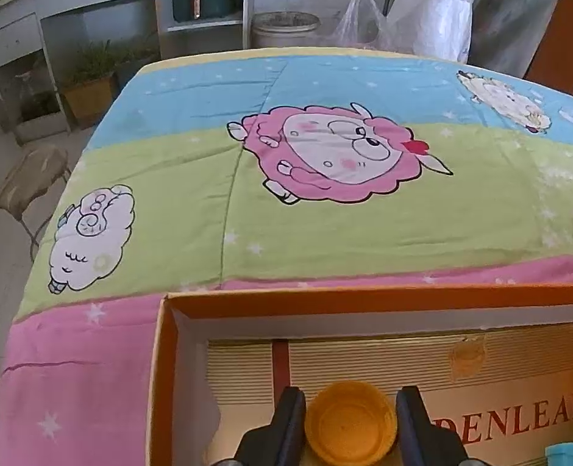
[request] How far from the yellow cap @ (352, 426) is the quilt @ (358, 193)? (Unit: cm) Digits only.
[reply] 12.5
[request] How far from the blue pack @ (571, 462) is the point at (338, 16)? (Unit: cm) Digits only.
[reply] 181.4
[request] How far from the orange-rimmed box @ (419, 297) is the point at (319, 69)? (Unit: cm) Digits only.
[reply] 25.1
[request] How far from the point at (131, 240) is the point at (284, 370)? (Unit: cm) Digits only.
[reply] 10.4
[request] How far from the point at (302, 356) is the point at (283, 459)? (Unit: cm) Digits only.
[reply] 5.9
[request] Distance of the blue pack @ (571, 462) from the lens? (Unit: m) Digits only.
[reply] 0.082
